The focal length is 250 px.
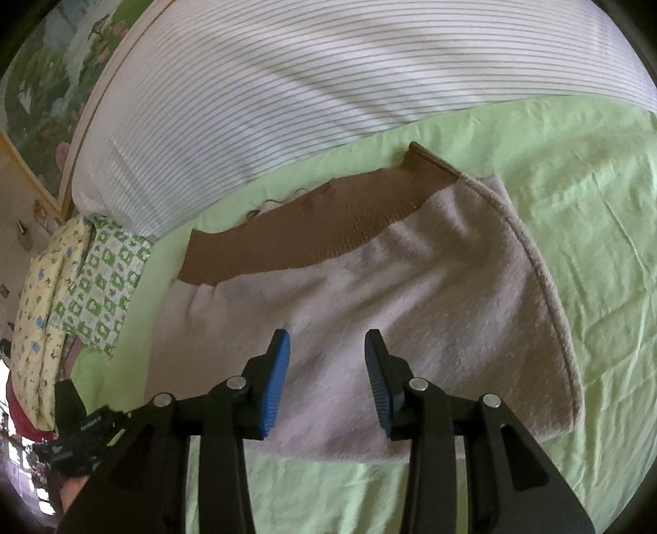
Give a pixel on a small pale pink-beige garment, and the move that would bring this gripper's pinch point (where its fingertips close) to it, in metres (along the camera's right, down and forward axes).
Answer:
[390, 296], offset (0.049, -0.018, 0.069)

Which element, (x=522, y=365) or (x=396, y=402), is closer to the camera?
(x=396, y=402)

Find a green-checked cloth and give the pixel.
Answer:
[102,279]

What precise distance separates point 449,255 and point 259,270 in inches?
7.87

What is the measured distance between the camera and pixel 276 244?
0.954 feet

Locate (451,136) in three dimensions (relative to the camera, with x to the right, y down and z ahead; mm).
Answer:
(147, -162, 246)

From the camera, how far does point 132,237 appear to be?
19.74 inches

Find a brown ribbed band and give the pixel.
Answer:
(311, 222)

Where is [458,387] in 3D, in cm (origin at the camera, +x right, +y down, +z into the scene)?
(8.4, 7.4, 13.7)

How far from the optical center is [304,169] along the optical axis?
334 mm

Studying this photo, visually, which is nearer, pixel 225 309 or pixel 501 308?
pixel 501 308

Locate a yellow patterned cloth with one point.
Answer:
[44,296]

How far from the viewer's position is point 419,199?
0.229 m

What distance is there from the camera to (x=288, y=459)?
181 mm

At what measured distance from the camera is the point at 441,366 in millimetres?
149

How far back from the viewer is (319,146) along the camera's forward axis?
0.326 meters

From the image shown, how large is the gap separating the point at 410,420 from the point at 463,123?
1.042 ft

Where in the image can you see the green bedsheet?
(595, 205)

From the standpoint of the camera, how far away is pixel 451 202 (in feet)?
0.670

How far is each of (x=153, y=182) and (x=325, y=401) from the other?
1.500ft

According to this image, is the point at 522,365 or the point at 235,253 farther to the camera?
the point at 235,253

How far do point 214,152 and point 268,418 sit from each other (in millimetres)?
381
